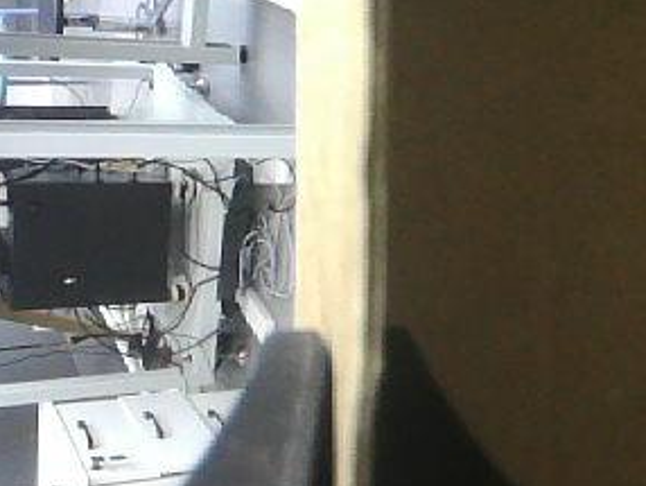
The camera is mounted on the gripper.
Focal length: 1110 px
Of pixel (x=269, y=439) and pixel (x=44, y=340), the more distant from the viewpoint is pixel (x=44, y=340).
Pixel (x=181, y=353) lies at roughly 2.95 metres from the camera.
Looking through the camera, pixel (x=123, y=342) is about 3.23 metres away.
